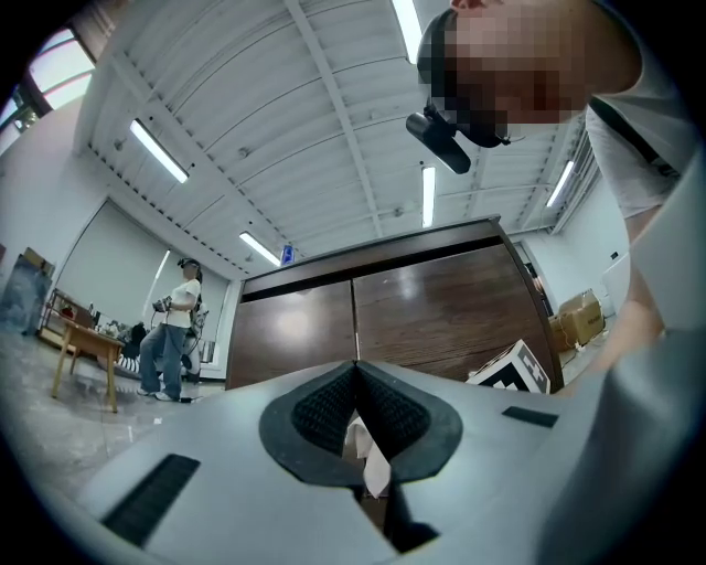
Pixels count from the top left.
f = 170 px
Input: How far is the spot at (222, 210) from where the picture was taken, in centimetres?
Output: It's 258.8 centimetres away.
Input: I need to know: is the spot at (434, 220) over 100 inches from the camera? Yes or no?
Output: yes
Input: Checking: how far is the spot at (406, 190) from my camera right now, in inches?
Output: Approximately 106.4 inches.
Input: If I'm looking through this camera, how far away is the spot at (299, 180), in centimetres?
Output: Estimated at 237.9 centimetres.
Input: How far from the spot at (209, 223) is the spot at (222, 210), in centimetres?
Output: 58.8 centimetres
